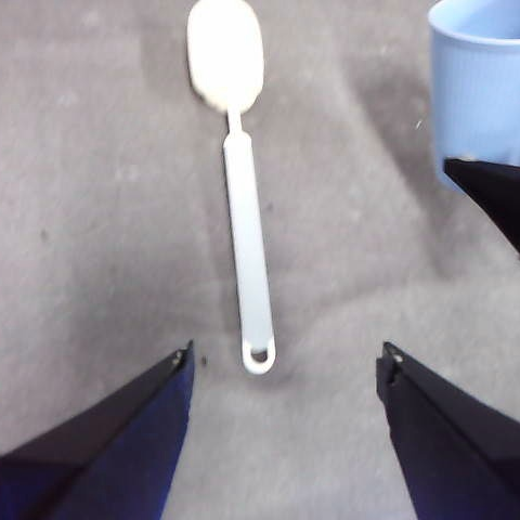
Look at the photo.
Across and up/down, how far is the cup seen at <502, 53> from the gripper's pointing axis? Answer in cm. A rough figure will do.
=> Right: 11 cm, up: 8 cm.
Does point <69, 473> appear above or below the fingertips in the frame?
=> Below.
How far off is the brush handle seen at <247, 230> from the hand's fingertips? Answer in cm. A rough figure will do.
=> 19 cm.
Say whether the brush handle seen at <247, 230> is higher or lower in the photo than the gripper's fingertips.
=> Higher.
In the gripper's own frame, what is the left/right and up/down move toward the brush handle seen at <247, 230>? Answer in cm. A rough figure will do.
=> Left: 3 cm, down: 2 cm.
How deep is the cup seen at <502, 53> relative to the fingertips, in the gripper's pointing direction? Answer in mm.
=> 165 mm.
